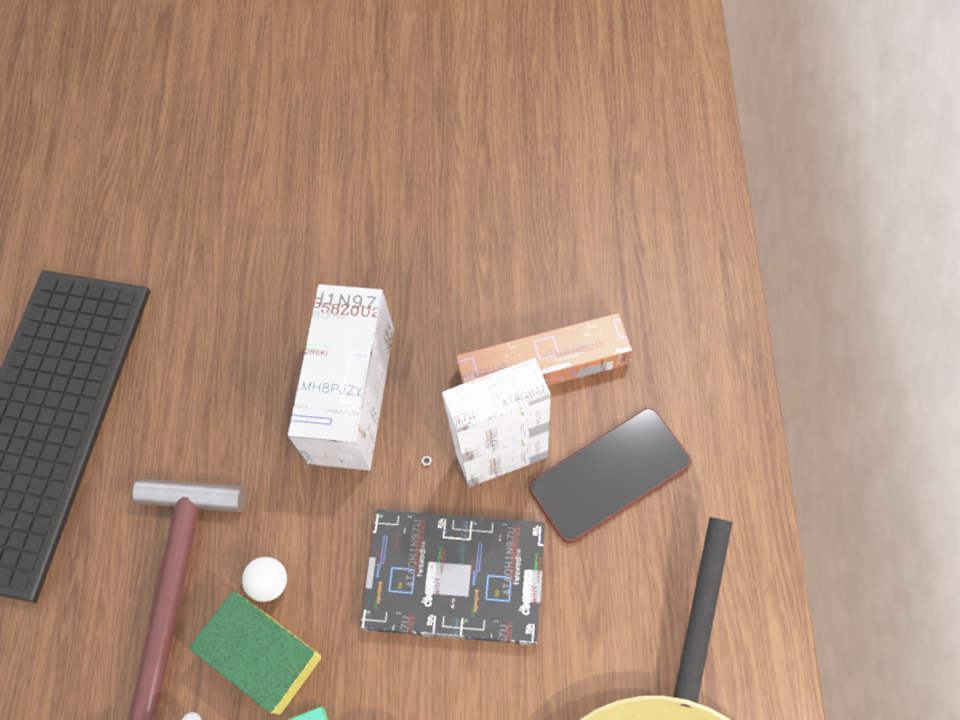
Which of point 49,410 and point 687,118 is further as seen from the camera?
point 687,118

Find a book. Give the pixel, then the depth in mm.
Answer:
(454, 577), 972 mm

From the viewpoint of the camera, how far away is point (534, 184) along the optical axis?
116.5 cm

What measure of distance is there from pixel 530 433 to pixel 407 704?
0.933 feet

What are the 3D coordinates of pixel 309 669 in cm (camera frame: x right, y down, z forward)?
(-16.3, 29.6, 94.7)

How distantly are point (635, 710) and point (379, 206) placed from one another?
622 mm

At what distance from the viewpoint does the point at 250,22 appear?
128.3 cm

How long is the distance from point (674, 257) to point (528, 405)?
0.343 m

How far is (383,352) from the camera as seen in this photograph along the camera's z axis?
105.1 centimetres

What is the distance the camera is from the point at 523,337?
1.088 meters

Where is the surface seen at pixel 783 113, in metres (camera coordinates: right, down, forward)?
(0.507, -0.412, 1.653)

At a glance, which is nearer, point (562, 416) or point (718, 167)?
point (562, 416)

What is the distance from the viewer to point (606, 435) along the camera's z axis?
1.031 m

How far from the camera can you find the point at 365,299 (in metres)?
1.009

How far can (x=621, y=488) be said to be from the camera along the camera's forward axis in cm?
100.8

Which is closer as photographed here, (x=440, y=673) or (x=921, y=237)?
(x=440, y=673)

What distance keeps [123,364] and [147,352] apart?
1.12 inches

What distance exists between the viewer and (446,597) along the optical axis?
964 mm

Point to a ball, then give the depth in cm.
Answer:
(264, 579), 95.5 cm
